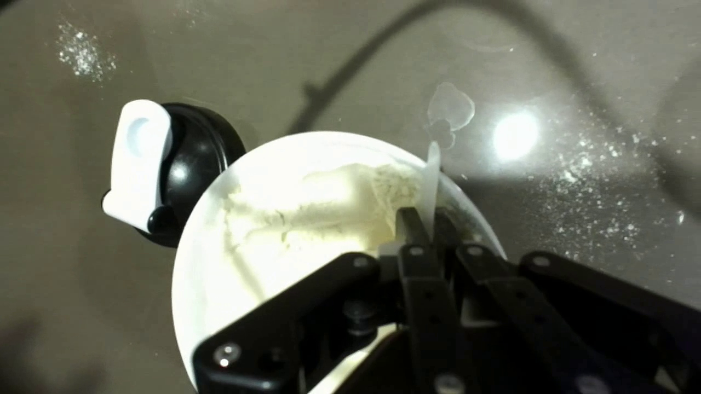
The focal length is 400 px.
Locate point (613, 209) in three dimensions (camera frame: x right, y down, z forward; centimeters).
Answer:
(12.9, 0.6, 20.0)

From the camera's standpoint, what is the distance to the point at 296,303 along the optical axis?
3.98 inches

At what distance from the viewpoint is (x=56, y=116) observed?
1.029ft

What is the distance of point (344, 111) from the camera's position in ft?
0.789

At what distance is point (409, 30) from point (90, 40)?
23.8 centimetres

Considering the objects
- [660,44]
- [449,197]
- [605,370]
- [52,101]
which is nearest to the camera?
[605,370]

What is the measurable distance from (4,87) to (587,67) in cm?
42.4

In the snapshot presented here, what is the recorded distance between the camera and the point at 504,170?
21.4cm

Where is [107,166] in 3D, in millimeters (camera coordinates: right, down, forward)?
(-184, -23, 301)

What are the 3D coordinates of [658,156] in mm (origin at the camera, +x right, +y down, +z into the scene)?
(146, -20, 192)

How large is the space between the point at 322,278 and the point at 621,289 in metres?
0.080

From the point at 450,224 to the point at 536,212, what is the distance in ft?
0.274

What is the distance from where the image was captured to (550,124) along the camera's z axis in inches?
8.11

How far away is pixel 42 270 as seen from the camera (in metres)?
0.329

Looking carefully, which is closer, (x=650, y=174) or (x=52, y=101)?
(x=650, y=174)

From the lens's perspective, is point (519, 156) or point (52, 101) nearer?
point (519, 156)

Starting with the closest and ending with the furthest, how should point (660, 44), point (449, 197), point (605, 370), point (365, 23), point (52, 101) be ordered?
point (605, 370)
point (449, 197)
point (660, 44)
point (365, 23)
point (52, 101)

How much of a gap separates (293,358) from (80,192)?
0.302 meters

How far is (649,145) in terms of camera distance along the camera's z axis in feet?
0.634

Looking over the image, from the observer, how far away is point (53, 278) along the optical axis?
326mm

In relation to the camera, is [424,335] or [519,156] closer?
[424,335]

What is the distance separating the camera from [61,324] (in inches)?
12.85

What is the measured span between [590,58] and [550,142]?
0.144 feet
